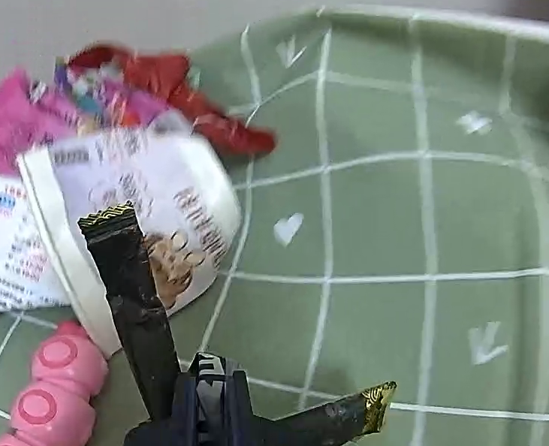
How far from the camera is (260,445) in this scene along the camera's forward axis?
85 millimetres

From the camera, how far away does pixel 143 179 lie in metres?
0.196

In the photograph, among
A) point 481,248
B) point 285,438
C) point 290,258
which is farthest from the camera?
point 290,258

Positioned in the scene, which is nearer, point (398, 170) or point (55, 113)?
point (398, 170)

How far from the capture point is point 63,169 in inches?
7.41

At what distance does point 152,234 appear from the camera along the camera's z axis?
0.187 m

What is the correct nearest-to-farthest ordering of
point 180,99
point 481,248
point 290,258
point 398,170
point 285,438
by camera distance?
1. point 285,438
2. point 481,248
3. point 398,170
4. point 290,258
5. point 180,99

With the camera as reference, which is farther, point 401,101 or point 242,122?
point 242,122

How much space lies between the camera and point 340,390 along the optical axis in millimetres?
171

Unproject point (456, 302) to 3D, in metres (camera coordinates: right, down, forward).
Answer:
(0.068, 0.028, 0.160)

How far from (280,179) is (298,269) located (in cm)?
4.6

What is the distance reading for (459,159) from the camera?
17.7 cm

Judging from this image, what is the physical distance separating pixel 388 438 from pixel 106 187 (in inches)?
6.07

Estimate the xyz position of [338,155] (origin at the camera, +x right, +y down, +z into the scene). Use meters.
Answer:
(0.028, -0.030, 0.201)

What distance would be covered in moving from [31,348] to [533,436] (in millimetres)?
211

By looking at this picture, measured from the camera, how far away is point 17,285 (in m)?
0.174

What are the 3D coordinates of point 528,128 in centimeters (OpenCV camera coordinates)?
(11.8, -4.6, 18.9)

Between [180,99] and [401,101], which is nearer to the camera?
[401,101]

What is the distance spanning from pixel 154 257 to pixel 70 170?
0.055 metres

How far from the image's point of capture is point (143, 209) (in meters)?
0.190

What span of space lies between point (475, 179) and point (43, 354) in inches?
7.25

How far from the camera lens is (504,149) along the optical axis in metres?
0.177

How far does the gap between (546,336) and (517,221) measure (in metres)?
0.043
